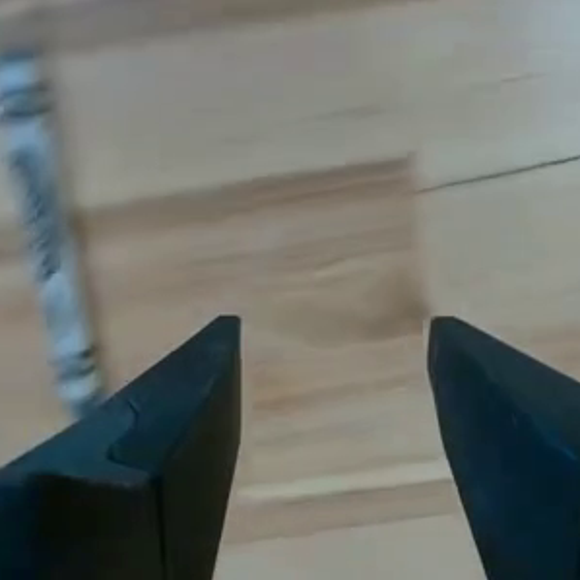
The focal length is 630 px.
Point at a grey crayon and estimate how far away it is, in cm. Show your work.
Position in the image: (41, 235)
Endpoints: (25, 236), (74, 225)
Apparent size = √((74 − 25)² + (236 − 225)²) = 50 px
True size ≈ 1.2 cm
Distance from the camera = focal length × true size / apparent size = 630 × 1.2 / 50 = 15.1 cm
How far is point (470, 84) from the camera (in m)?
0.131
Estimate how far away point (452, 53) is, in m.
0.129
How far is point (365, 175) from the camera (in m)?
0.139
